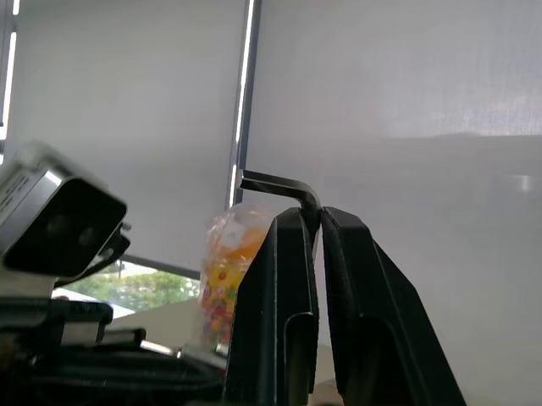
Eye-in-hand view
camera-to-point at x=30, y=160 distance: 127 millimetres
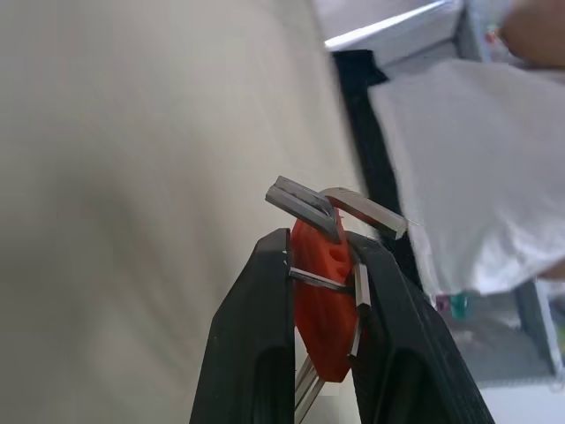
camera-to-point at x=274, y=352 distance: 60 millimetres
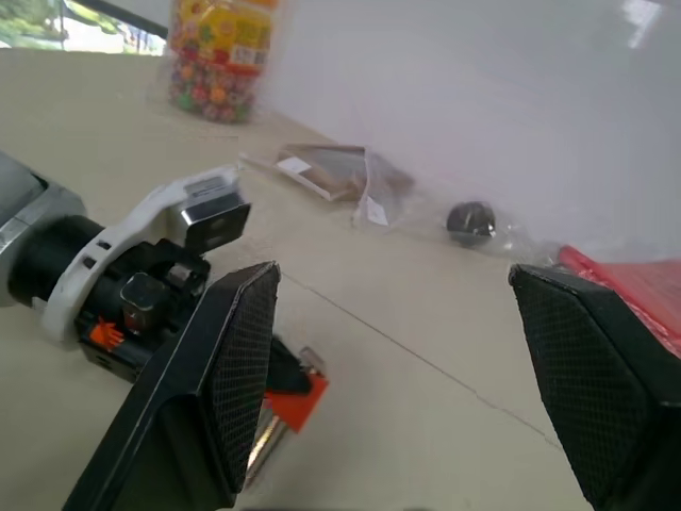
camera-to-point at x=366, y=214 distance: 508 millimetres
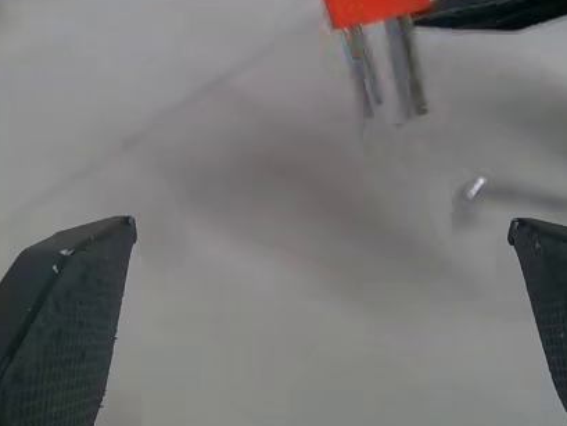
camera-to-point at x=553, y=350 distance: 89 millimetres
